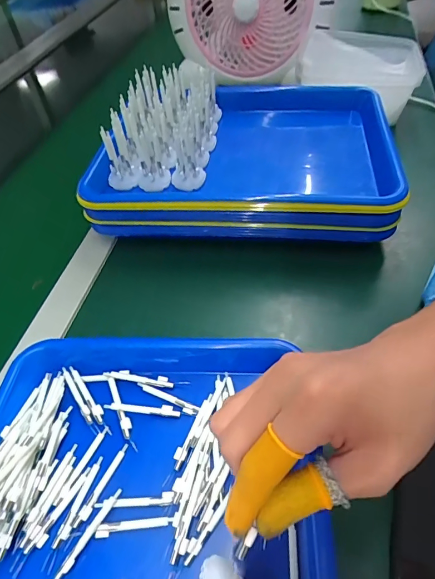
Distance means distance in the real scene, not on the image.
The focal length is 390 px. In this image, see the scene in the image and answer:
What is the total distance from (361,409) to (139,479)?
17.3 cm

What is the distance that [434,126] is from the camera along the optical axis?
0.587 metres

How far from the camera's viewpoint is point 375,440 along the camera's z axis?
183 millimetres

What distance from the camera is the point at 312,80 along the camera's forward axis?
0.493 metres

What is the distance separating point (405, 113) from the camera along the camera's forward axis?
59.3 centimetres

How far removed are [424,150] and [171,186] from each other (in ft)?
1.532

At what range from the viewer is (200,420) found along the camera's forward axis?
0.295 m

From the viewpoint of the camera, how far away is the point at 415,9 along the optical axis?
0.951 m

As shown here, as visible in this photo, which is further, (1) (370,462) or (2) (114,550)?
(2) (114,550)

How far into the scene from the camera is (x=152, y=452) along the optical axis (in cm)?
28.7

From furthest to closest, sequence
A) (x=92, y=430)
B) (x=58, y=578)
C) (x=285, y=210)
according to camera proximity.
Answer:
(x=285, y=210) > (x=92, y=430) > (x=58, y=578)

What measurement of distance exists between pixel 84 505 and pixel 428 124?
0.652 meters

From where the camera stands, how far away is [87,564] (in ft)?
0.802

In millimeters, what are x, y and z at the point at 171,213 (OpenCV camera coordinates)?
(-47, -76, 392)

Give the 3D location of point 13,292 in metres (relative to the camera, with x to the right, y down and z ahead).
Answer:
(-0.373, 0.006, 0.713)

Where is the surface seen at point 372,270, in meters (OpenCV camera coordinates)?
(0.156, -0.019, 0.394)

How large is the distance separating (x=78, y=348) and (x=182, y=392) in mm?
99

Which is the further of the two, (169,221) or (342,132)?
(342,132)

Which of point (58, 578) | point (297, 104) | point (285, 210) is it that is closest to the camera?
point (58, 578)

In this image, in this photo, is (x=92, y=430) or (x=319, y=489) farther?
(x=92, y=430)

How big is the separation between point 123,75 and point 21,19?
130.0 centimetres

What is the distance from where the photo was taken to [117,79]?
17.98 inches

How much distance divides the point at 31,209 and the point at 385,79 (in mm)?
600
